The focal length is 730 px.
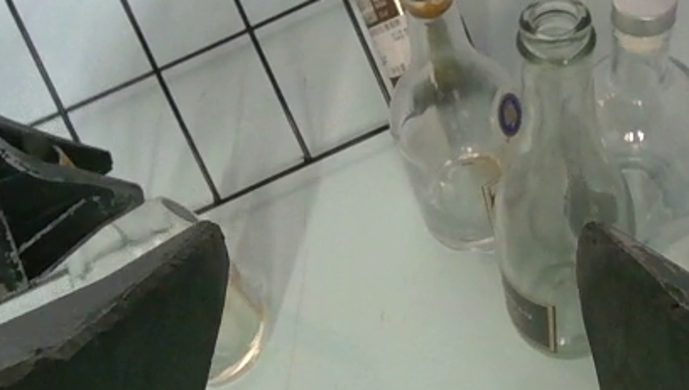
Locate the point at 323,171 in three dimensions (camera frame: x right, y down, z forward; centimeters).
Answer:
(-1.7, -2.2, 64.7)

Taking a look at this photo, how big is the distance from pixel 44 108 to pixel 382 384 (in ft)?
1.577

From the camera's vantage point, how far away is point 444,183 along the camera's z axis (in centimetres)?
48.9

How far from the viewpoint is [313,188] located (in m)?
0.639

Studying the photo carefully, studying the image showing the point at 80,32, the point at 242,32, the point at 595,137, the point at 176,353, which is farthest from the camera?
the point at 80,32

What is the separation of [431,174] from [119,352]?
0.397m

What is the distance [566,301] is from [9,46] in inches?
28.11

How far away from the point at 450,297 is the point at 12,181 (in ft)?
1.047

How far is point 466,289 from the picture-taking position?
1.818 feet

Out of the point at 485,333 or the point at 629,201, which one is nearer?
the point at 629,201

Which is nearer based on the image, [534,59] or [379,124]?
[534,59]

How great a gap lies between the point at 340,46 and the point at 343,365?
1.063 ft

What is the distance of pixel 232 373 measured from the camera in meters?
0.566

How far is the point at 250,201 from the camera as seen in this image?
2.131 feet

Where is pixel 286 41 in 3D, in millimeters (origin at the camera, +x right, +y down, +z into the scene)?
(-58, -158, 745)

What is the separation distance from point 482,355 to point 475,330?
0.020 m

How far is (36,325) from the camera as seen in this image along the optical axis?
96 mm

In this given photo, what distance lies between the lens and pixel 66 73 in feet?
2.639

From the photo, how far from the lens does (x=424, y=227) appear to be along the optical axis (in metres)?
0.592

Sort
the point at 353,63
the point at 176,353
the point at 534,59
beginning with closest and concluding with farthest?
the point at 176,353 → the point at 534,59 → the point at 353,63

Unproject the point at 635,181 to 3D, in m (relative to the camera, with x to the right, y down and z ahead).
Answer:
(0.177, -0.008, 0.428)

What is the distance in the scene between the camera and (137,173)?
2.302 feet

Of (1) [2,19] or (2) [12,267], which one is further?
(1) [2,19]
